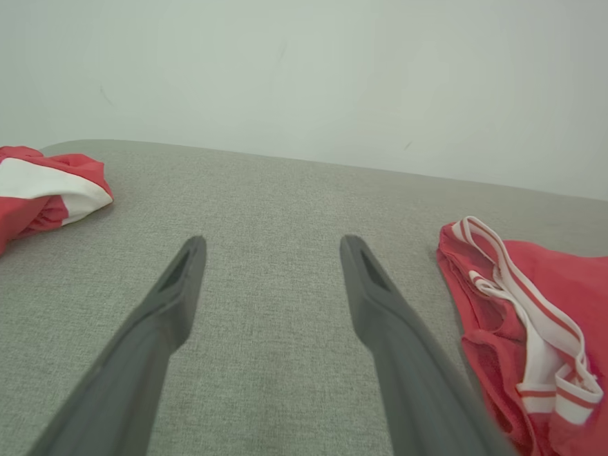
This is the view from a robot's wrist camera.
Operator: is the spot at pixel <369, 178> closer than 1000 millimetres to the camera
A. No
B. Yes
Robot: B
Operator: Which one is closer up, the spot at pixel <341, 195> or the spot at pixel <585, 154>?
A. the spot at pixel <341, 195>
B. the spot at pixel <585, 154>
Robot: A
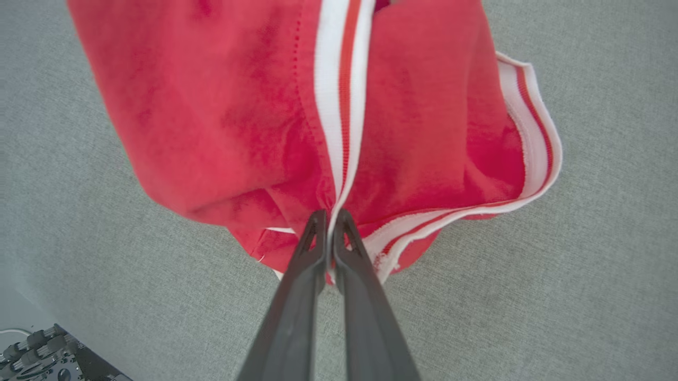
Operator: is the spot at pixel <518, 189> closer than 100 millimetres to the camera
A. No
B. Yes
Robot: A
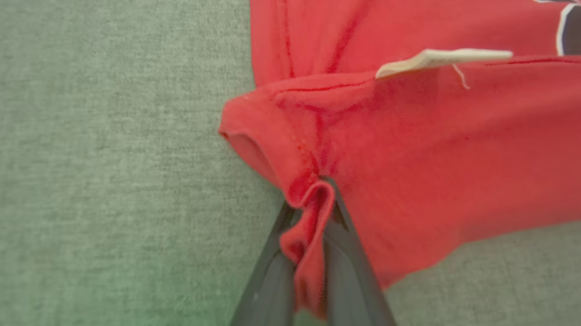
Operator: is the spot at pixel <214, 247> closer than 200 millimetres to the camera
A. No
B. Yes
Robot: B
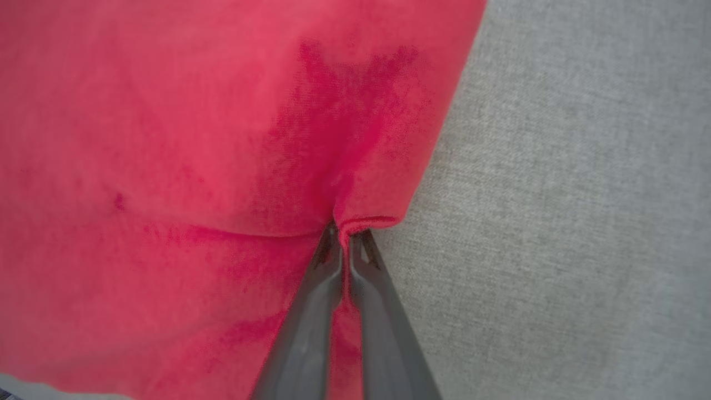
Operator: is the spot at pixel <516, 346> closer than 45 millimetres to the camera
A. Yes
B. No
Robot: B
